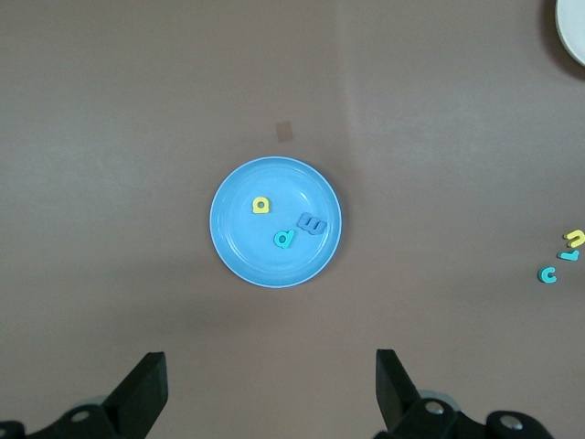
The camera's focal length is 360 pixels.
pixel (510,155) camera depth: 21 inches
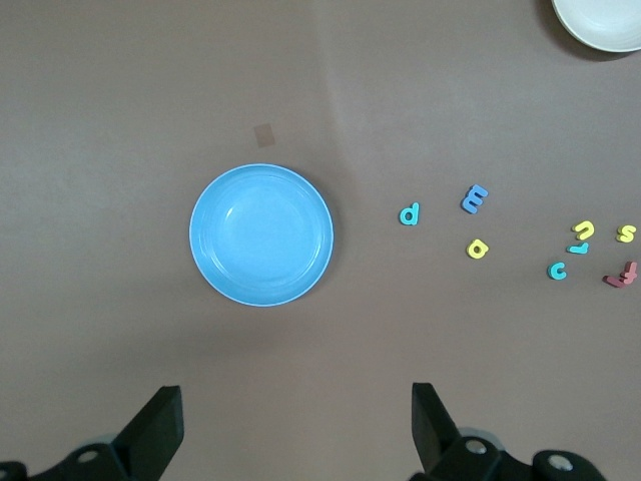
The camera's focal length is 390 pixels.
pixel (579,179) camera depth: 21 inches
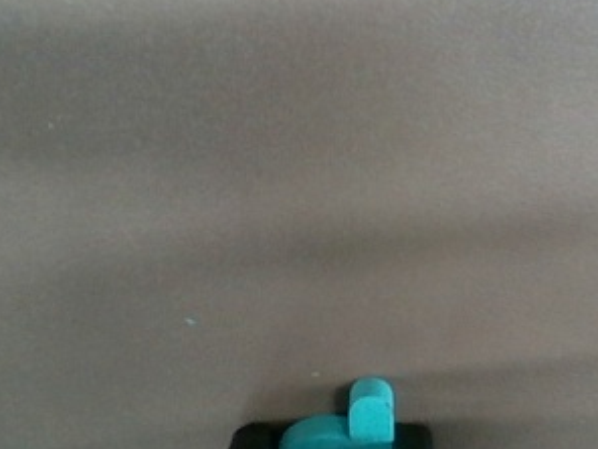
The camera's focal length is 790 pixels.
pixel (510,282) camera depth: 6 inches
